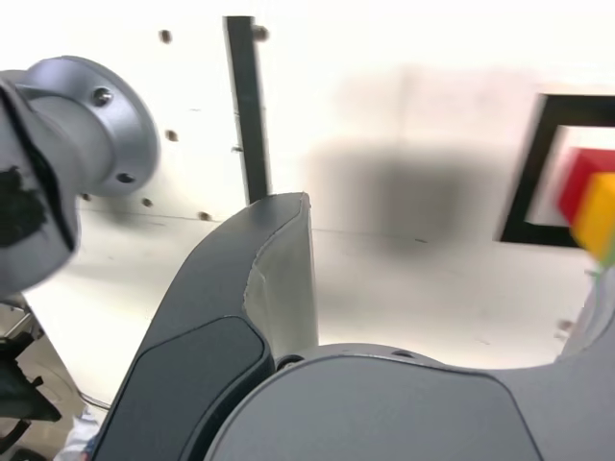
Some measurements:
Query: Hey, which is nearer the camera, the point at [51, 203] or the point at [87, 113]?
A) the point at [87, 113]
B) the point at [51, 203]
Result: B) the point at [51, 203]
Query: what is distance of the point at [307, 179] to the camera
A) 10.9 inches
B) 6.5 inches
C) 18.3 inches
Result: A) 10.9 inches
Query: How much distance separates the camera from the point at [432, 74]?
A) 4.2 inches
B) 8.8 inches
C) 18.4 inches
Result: B) 8.8 inches
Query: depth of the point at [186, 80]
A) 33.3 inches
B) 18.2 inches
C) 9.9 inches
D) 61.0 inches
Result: C) 9.9 inches
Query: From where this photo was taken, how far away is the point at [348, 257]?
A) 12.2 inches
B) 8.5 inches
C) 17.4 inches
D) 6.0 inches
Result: A) 12.2 inches
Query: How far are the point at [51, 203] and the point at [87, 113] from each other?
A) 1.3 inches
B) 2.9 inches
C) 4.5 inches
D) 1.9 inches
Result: B) 2.9 inches
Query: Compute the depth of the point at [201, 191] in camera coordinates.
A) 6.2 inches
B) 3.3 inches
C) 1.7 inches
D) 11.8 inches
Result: D) 11.8 inches
